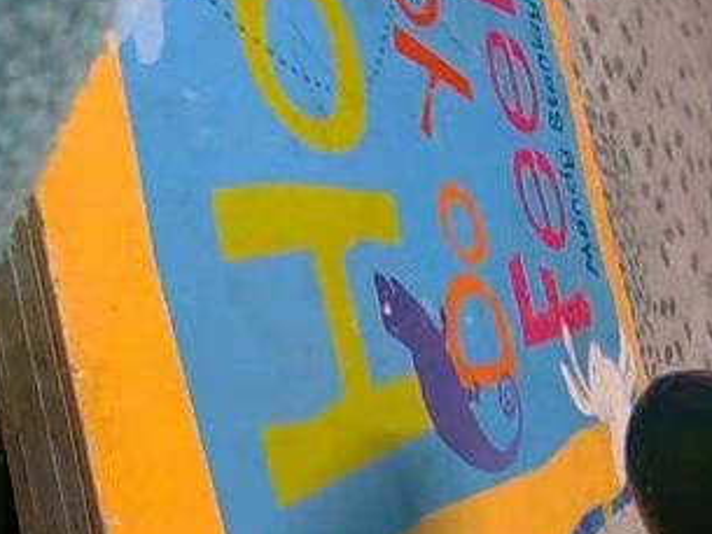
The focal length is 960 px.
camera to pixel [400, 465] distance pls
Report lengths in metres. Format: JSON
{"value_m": 0.115}
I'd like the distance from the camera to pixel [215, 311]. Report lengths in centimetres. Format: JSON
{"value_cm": 9.2}
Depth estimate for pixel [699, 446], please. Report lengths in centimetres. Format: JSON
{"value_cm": 9.2}
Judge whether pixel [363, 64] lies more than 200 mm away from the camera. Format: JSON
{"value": false}
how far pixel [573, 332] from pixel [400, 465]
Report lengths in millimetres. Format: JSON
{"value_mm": 80}
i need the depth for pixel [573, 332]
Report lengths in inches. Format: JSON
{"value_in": 7.3}
